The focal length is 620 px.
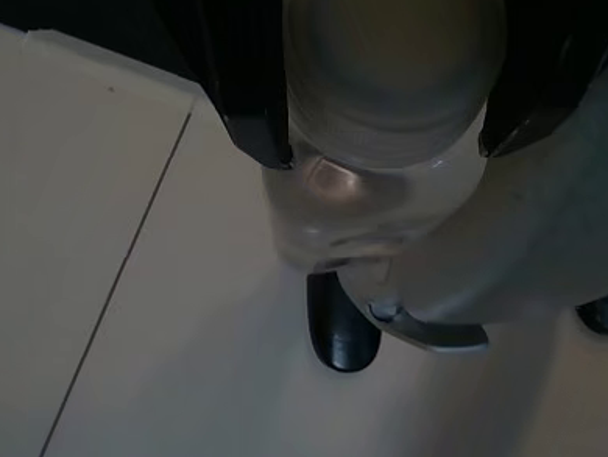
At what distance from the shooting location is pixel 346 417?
1.782ft

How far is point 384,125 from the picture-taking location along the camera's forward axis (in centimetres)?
9.4

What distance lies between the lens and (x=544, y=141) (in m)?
0.121

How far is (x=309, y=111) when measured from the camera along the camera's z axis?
98mm

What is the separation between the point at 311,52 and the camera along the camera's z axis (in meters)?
0.093

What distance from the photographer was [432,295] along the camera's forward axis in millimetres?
224

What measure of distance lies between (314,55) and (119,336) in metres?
0.504

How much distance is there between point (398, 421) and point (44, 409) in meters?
0.308

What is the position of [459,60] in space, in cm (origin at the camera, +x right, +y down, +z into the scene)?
(2.3, -2.5, 9.2)

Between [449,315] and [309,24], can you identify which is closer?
[309,24]

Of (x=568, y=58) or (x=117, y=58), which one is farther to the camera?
(x=117, y=58)

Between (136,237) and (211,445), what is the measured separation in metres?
0.197

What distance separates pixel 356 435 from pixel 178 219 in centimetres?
25.3

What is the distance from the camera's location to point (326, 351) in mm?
547

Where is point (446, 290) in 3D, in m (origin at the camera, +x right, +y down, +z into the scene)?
(0.049, 0.021, 0.209)

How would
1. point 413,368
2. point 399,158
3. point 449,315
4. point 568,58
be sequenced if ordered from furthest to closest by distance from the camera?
point 413,368, point 449,315, point 399,158, point 568,58

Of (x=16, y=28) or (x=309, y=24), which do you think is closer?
(x=309, y=24)

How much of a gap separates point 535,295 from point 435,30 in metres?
0.121

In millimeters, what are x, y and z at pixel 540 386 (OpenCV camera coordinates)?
(217, 145, 554)

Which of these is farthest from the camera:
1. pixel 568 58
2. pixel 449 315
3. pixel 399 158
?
pixel 449 315

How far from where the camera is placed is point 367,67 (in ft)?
0.302

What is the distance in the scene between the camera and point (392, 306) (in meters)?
0.291
